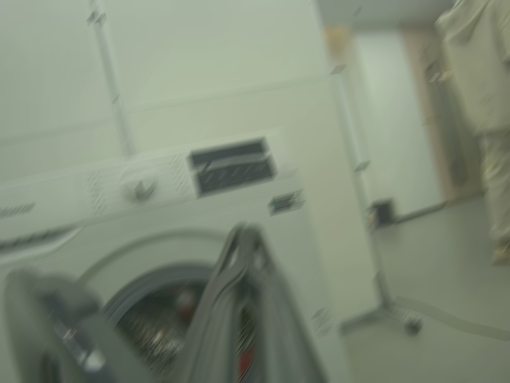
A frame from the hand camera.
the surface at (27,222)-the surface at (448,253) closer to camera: the surface at (27,222)
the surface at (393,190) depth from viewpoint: 87.5 inches
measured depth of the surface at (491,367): 28.9 inches
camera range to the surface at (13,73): 26.8 inches
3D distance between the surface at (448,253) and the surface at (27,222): 73.8 inches
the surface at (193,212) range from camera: 13.8 inches
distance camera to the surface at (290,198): 15.5 inches
